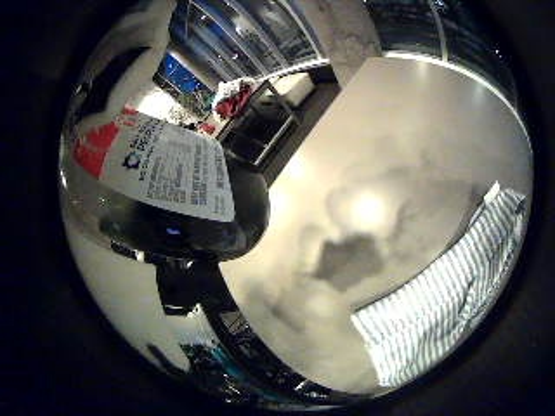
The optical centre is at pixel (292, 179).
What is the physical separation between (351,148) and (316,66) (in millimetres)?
2205

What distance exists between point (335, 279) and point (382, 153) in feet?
0.797

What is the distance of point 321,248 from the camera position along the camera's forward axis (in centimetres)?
20.7

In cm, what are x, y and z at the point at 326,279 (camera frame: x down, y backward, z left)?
(17.7, -17.5, -5.2)

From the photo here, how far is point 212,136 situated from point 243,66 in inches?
148.76

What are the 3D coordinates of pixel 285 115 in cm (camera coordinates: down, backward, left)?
(-86.0, -184.2, 15.1)

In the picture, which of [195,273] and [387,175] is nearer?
[387,175]

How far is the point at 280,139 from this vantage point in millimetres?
1587

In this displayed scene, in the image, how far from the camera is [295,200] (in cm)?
28.3

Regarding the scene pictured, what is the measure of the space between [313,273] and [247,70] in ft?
16.155

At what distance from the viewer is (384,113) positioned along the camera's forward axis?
0.261 metres

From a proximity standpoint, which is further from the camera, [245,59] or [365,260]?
[245,59]

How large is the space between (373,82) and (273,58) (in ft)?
11.647

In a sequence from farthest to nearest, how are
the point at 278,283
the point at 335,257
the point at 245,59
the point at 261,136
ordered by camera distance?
the point at 245,59
the point at 261,136
the point at 278,283
the point at 335,257

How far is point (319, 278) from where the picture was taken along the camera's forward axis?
0.182 metres

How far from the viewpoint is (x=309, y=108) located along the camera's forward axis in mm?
1669

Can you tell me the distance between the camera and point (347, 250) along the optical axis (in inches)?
7.26

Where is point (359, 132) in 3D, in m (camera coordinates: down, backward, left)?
(-0.093, -0.275, -0.147)

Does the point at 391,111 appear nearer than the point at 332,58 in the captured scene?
Yes

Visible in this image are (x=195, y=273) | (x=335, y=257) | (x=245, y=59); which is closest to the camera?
(x=335, y=257)

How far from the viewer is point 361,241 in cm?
18.0

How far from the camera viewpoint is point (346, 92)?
1.185ft

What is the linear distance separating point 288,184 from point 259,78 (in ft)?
13.732
